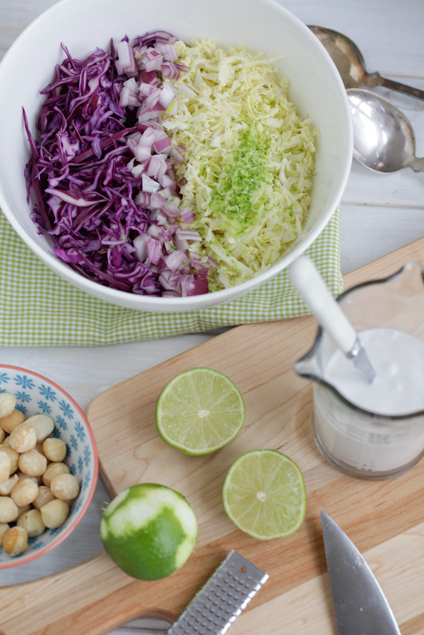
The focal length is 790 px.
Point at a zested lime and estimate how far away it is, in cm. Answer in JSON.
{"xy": [149, 531], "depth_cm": 43.7}
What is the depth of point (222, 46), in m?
0.55
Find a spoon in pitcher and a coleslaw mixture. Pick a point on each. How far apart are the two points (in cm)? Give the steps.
Spoon in pitcher: at (329, 313), depth ≈ 38.6 cm
Coleslaw mixture: at (169, 165), depth ≈ 52.2 cm
Difference in the image plane ≈ 13.0 cm
Depth difference = 52.2 - 38.6 = 13.6 cm
Distance = √(difference in the image plane² + depth difference²) = √(13.0² + 13.6²) = 18.8 cm
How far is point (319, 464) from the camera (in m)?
0.49
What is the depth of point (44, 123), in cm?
52.0
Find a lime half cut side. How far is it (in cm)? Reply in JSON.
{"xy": [265, 495], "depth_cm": 46.9}
